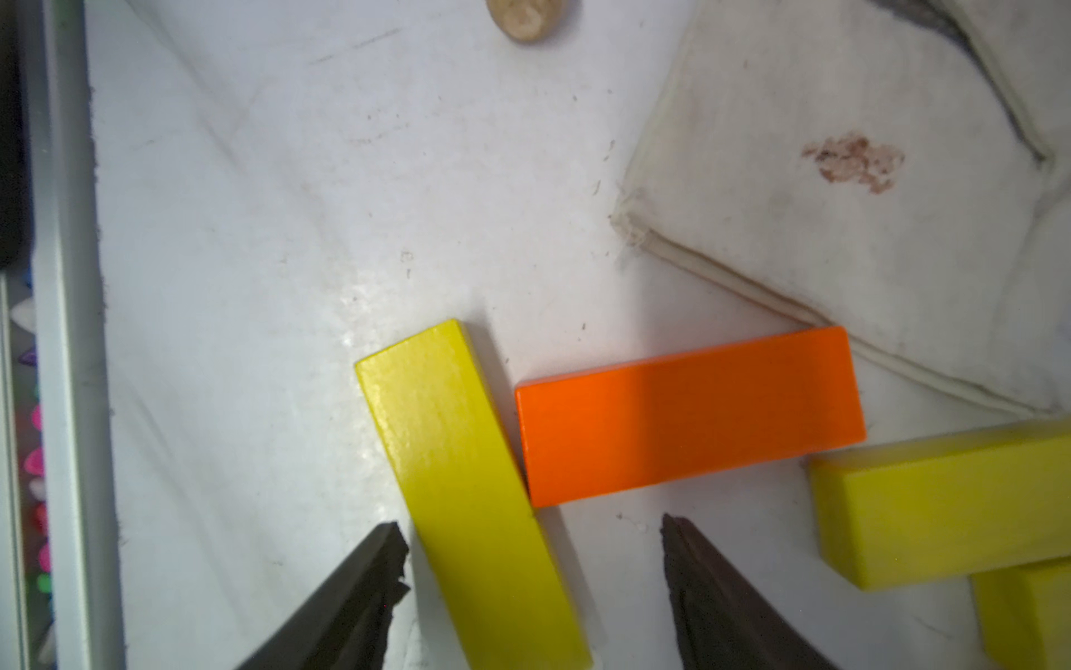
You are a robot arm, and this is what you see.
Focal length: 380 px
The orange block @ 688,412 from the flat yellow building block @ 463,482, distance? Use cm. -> 6.1 centimeters
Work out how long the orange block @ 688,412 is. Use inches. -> I'd put the orange block @ 688,412 at 3.5 inches.
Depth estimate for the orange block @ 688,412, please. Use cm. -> About 9.9 centimeters from the camera.
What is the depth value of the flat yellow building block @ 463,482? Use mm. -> It's roughly 97 millimeters from the lens.
